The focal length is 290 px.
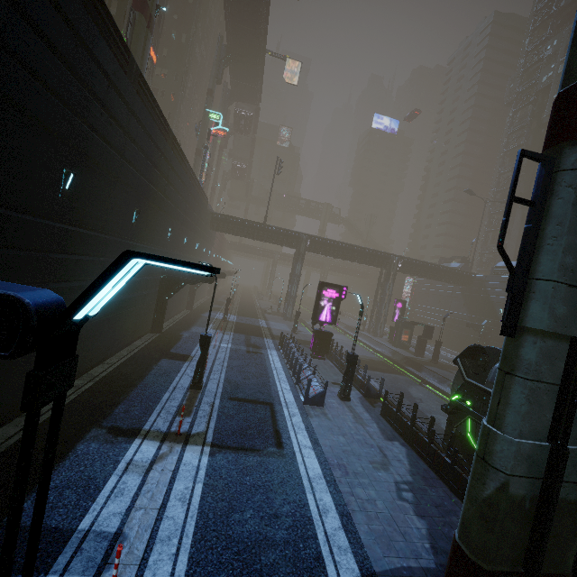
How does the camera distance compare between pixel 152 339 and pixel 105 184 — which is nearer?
pixel 105 184

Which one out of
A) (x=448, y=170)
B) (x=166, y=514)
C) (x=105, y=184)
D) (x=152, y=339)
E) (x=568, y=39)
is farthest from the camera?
(x=448, y=170)

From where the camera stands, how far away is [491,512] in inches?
210

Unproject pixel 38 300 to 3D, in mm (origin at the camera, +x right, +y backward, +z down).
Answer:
(-2764, -3188, 134)

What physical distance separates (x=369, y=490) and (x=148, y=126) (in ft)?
55.6

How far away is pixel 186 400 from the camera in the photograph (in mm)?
11703

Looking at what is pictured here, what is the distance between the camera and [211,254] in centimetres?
4703

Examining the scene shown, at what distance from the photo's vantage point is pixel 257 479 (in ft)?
26.6

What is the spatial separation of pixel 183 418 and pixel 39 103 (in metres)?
10.1

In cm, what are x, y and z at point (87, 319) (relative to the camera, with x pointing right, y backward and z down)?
(-140, -200, 22)

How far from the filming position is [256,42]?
41.7 m

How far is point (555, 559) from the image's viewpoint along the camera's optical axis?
18.1 ft

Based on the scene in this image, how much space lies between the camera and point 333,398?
15.3 meters

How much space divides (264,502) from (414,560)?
3627mm

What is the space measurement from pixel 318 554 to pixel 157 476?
4.31m

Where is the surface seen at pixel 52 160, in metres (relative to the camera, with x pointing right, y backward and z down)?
(-6.69, -8.19, -3.65)

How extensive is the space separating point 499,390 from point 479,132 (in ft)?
304

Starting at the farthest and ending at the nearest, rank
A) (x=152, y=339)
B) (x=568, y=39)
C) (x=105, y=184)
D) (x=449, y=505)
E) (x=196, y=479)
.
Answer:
(x=568, y=39) → (x=152, y=339) → (x=105, y=184) → (x=449, y=505) → (x=196, y=479)

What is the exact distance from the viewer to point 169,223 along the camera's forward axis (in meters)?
20.7

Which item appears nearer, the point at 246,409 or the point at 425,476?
the point at 425,476

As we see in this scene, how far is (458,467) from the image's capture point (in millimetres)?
9570

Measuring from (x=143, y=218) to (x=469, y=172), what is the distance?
83.6 meters

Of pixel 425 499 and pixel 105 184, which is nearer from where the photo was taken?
pixel 425 499
